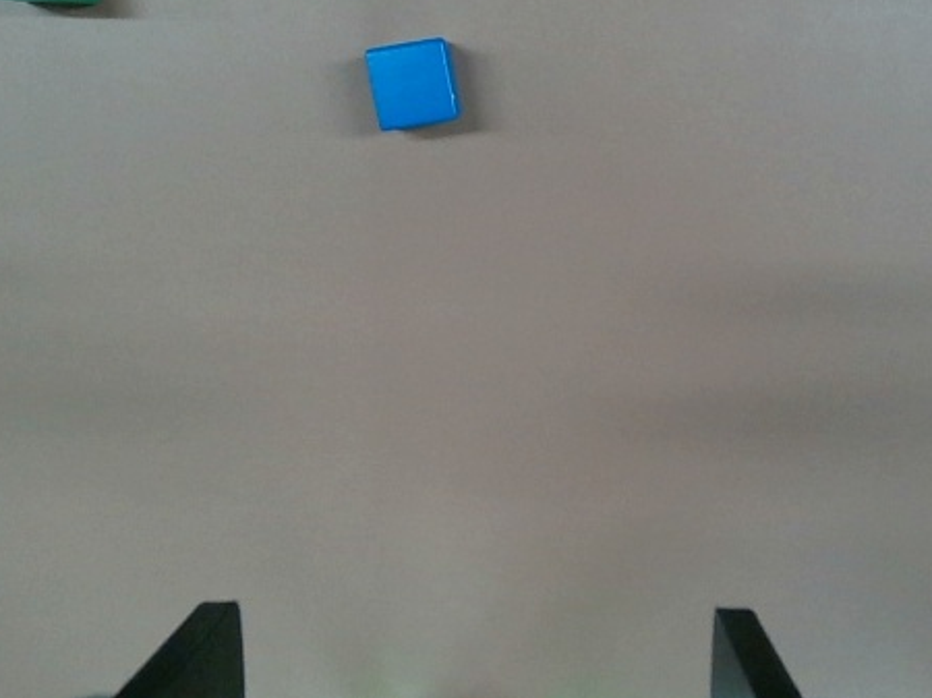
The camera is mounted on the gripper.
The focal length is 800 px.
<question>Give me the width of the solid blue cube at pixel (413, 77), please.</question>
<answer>5.0 cm</answer>
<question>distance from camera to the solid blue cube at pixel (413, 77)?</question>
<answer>49.2 cm</answer>
